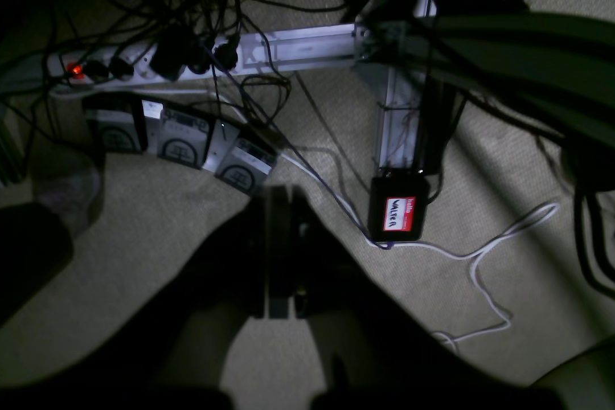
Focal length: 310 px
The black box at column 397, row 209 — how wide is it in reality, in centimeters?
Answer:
roughly 10.4 centimeters
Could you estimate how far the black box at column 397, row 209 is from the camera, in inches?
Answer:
roughly 23.1 inches
